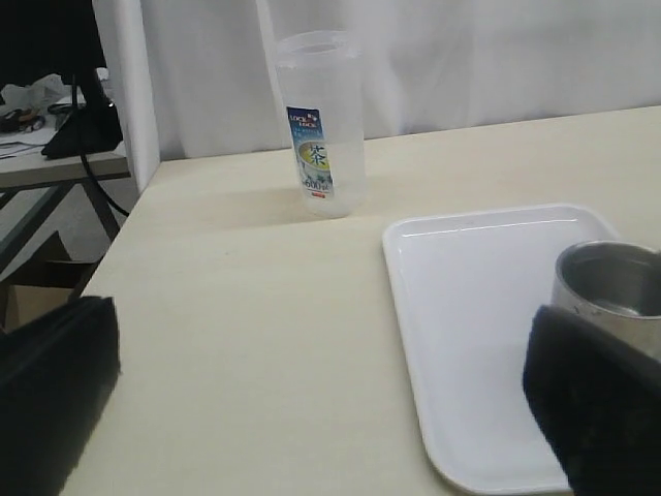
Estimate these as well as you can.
Of the point at (443,31) and the point at (370,399), which sits deeper in the scene?
Answer:
The point at (443,31).
what depth is the point at (33,253) at
Answer:
Around 54.3 inches.
Between the point at (335,461) and the point at (576,30), what's the distance?
Answer:
Around 22.6 inches.
Do you think the point at (576,30) or the point at (335,461) is closer to the camera?
Answer:
The point at (335,461).
Could you estimate how far the point at (445,473) is from the camera?
Answer:
Around 10.8 inches.
